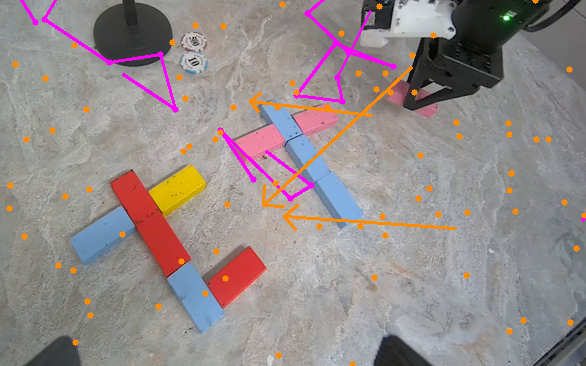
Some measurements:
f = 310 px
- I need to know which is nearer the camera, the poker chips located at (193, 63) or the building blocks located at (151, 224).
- the building blocks
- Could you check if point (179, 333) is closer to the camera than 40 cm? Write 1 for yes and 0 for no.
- 1
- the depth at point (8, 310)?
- 25.1 cm
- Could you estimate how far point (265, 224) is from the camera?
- 37.0 cm
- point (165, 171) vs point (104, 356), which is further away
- point (165, 171)
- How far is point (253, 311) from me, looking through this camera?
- 32.5 cm
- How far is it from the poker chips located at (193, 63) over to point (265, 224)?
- 24.5 cm
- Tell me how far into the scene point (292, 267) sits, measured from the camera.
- 35.8 cm
